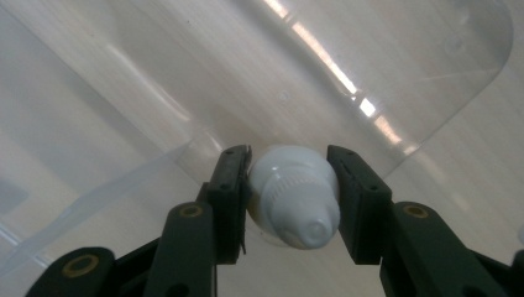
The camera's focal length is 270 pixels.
The distance between the lens and the white bottle is 0.071 m.
Measured across, the white bottle comes to 0.026 m.
